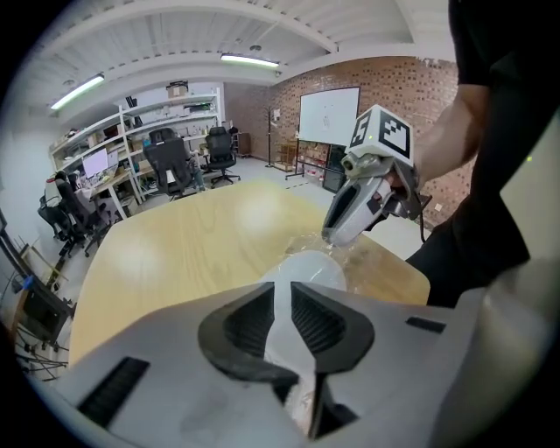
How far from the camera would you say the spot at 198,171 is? Around 2.09 m.
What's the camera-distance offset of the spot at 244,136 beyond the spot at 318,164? 2.45 m, approximately.
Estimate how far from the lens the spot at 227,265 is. 0.20 m or so.
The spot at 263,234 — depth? 0.26 m from the camera.
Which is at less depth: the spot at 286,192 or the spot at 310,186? The spot at 286,192, by the look of it.
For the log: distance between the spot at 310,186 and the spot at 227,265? Roughly 2.55 m in a straight line.
